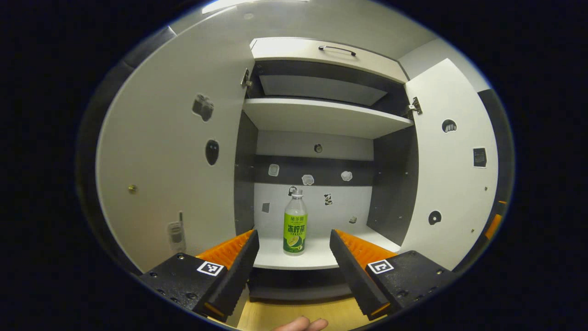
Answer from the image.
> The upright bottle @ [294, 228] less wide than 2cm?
no
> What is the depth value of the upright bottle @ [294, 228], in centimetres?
Looks like 34cm.
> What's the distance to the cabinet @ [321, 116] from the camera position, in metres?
0.38m or so.
